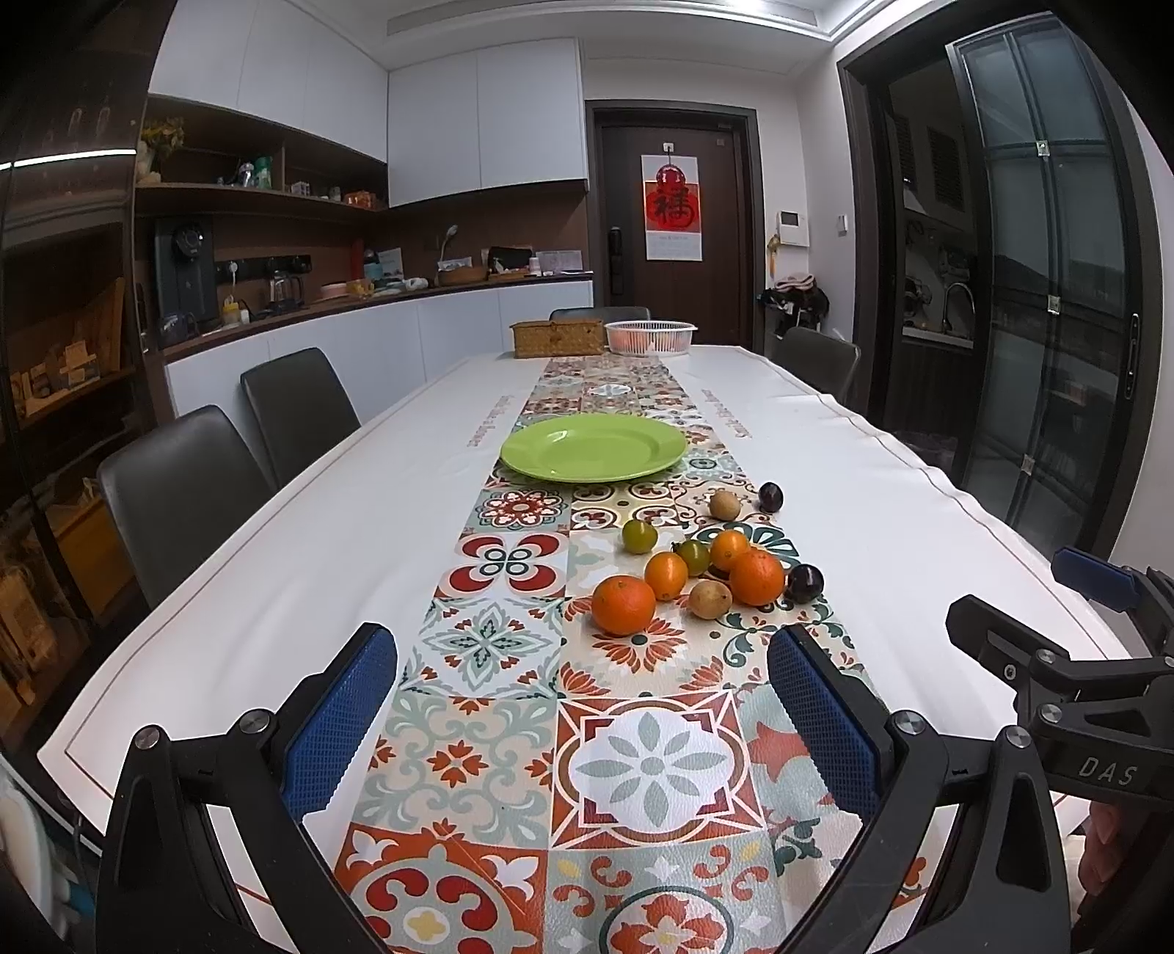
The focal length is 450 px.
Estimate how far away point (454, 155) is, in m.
1.687
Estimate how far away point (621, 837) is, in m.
0.161
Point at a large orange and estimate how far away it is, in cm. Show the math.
Position in the image: (621, 601)
Edges: (591, 605), (655, 605)
Apparent size = 655 − 591 = 64 px
Physical size ≈ 4.0 cm
Distance = focal length × physical size / apparent size = 450 × 4.0 / 64 = 28.1 cm
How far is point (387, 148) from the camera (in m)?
1.645
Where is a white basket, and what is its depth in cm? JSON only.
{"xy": [637, 339], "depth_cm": 116.7}
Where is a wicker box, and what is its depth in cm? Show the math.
Position in the image: (569, 336)
Edges: (514, 340), (603, 335)
Apparent size = √((603 − 514)² + (340 − 335)²) = 89 px
Physical size ≈ 25.4 cm
Distance = focal length × physical size / apparent size = 450 × 25.4 / 89 = 128.4 cm
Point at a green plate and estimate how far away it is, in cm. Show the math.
Position in the image: (580, 448)
Edges: (501, 453), (686, 443)
Apparent size = √((686 − 501)² + (453 − 443)²) = 185 px
Physical size ≈ 22.2 cm
Distance = focal length × physical size / apparent size = 450 × 22.2 / 185 = 54.0 cm
